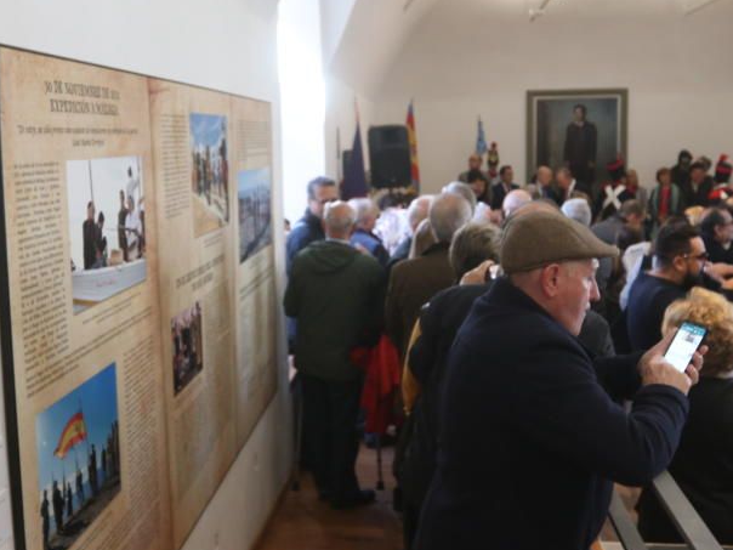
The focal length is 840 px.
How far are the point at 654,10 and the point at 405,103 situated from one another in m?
5.08

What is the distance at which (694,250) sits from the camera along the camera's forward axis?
4.11m

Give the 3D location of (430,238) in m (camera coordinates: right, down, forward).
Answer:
(0.34, -0.20, 4.60)

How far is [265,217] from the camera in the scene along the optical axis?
484cm

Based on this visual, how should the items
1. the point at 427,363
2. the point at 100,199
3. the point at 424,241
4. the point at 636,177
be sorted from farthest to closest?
the point at 636,177, the point at 424,241, the point at 427,363, the point at 100,199

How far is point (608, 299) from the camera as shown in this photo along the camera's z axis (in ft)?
19.1

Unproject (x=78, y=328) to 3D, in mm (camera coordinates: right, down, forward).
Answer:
(-808, 150, 2309)

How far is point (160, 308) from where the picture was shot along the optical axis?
302 cm

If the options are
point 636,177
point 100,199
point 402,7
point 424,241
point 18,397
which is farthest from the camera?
point 636,177

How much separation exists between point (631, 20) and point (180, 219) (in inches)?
606

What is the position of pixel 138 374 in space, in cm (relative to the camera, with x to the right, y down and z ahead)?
(-77, 34, 282)

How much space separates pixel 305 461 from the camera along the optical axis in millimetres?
5890

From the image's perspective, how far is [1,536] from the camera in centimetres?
197

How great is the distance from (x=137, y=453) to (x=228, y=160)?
163 centimetres

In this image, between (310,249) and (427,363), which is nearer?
(427,363)

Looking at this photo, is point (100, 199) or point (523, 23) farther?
point (523, 23)

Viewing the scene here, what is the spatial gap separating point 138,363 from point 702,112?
54.1ft

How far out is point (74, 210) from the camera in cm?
226

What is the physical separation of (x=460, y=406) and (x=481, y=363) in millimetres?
140

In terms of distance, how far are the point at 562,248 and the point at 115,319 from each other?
1.37 m

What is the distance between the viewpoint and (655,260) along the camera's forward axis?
13.9 ft

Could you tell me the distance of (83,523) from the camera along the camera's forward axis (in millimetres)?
2381

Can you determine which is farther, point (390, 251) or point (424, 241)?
point (390, 251)
